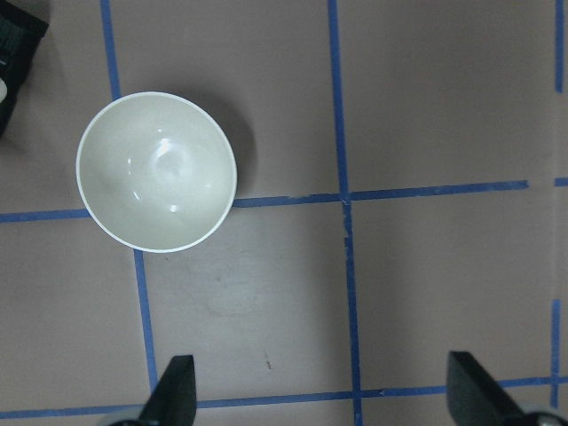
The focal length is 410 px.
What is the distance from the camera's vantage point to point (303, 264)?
0.475 meters

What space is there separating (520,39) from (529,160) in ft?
0.430

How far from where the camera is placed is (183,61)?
1.455ft

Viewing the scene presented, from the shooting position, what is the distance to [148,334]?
0.485 meters

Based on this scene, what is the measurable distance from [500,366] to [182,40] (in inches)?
20.69

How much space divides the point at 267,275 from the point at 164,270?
0.119 m

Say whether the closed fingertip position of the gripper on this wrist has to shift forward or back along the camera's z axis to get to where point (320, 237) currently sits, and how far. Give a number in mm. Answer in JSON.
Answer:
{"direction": "forward", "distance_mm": 311}

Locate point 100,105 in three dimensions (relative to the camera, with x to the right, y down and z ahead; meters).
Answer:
(-0.203, -0.120, 0.449)

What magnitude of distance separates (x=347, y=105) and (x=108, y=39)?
26.5cm

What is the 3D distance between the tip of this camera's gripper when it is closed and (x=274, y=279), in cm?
31.9

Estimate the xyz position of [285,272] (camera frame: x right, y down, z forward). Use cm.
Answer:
(-0.1, 6.7, 47.6)

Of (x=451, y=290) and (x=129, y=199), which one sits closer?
(x=129, y=199)

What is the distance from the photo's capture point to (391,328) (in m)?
0.487

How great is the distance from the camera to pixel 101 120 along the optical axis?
38.4 centimetres

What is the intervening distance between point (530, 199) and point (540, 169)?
0.034m

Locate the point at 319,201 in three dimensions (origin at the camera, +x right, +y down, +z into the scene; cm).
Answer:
(3.8, -1.4, 46.5)

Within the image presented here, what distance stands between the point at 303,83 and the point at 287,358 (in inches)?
12.51

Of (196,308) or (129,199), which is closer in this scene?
(129,199)

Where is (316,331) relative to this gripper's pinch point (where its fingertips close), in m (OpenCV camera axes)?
(0.023, 0.081, 0.326)

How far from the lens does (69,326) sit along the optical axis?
18.97 inches

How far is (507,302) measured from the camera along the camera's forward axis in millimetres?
484

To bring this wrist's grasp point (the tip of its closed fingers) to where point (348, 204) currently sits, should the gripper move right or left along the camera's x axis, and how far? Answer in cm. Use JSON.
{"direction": "right", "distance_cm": 5.8}

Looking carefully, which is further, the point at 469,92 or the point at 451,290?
the point at 451,290

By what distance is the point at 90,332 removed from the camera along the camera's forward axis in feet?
1.585

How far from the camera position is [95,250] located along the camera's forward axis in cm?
47.1
